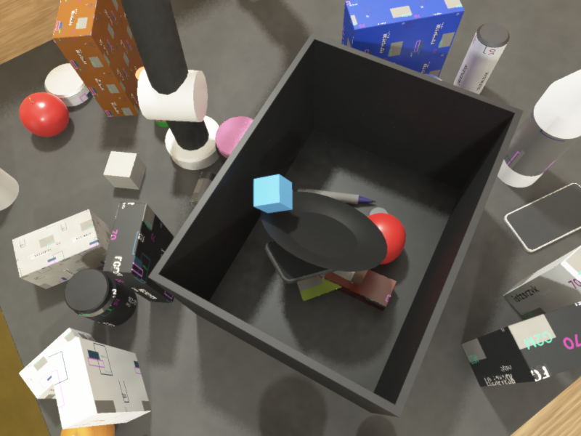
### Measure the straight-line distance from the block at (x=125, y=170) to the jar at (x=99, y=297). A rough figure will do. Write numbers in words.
twenty-four centimetres

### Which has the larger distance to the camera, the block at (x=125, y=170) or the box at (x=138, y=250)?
the block

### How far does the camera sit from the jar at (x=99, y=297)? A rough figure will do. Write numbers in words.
sixty centimetres

